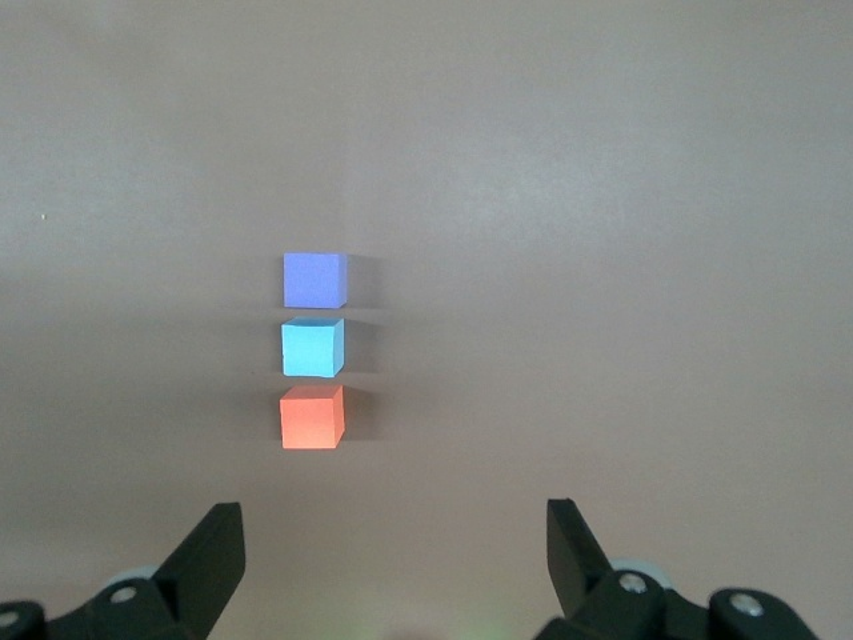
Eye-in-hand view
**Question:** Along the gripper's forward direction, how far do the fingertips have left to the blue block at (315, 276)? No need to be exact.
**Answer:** Only counting the approach direction, the blue block at (315, 276) is forward of the fingertip plane by 0.41 m.

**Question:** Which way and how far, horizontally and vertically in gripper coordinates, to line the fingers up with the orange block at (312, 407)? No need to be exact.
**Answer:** In gripper coordinates, pointing the fingers straight at the orange block at (312, 407) calls for a shift of 0.12 m to the left and 0.09 m down.

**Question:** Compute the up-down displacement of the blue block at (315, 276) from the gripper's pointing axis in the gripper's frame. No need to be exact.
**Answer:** The gripper's vertical error to the blue block at (315, 276), expressed in its own frame, is 0.06 m up.

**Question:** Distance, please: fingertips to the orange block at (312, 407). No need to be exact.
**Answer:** Measured from the fingertips, the orange block at (312, 407) is 0.45 m away.

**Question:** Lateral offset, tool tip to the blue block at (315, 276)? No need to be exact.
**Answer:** Measured sideways from the fingers, the position of the blue block at (315, 276) is 0.11 m to the left.

